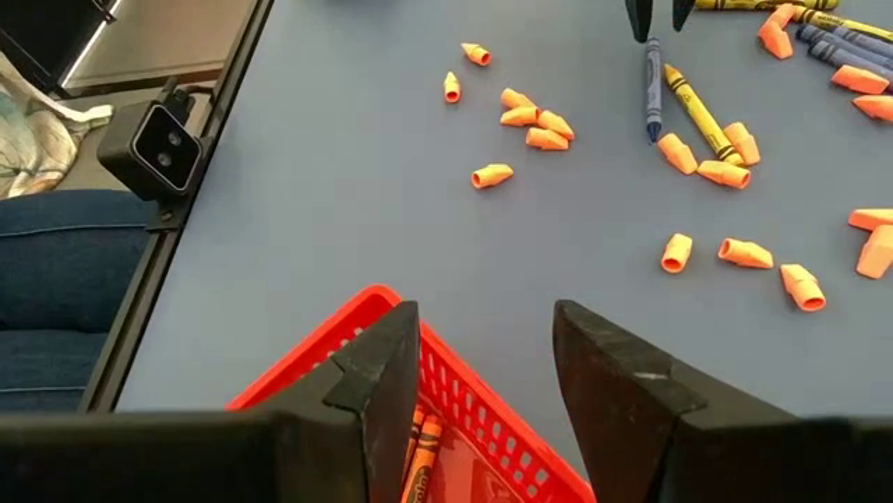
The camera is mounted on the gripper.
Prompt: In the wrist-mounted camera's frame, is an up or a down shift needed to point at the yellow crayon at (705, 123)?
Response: up

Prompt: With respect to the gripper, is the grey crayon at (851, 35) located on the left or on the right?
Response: right

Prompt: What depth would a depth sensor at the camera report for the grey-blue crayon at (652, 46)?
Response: around 311 millimetres

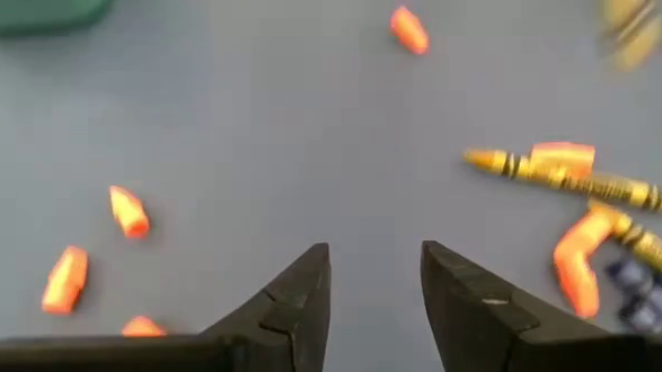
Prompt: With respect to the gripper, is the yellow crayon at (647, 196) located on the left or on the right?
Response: right

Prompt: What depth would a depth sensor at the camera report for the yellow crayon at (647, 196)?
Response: around 159 millimetres

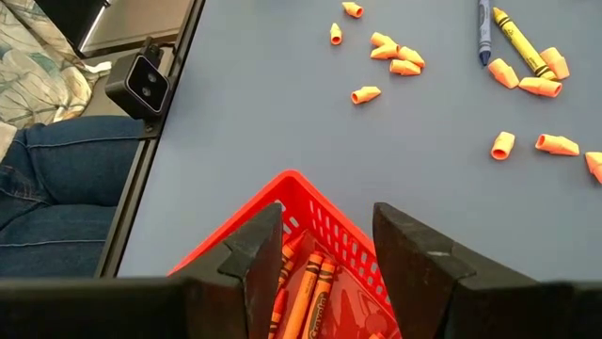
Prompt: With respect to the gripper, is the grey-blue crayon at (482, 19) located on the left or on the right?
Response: right

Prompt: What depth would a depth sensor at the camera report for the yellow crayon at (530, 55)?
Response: around 236 millimetres

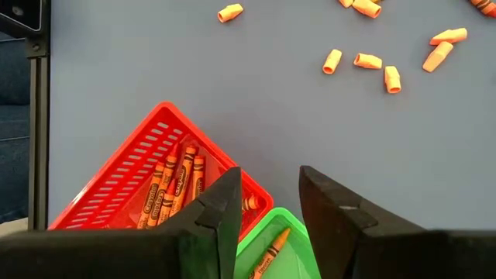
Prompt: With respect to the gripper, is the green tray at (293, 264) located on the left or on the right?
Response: right

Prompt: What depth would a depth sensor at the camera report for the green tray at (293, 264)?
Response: around 217 millimetres

